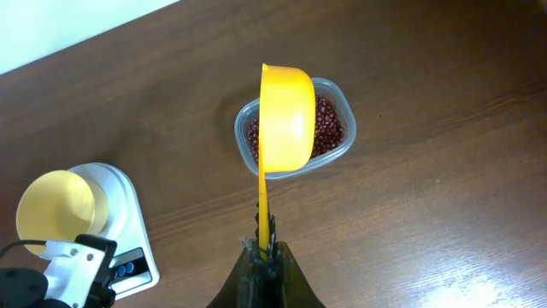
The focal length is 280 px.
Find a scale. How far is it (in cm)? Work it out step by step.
Position in the image: (138, 274)
Opposite edges: (96, 162), (141, 290)
Apparent size = √((141 - 96)² + (290 - 162)²) = 136 px
Real size ≈ 21.4 cm
Depth = focal length × real size / apparent size = 280 × 21.4 / 136 = 44.1 cm
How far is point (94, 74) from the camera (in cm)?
53.1
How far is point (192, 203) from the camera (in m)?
0.45
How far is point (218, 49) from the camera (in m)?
0.51
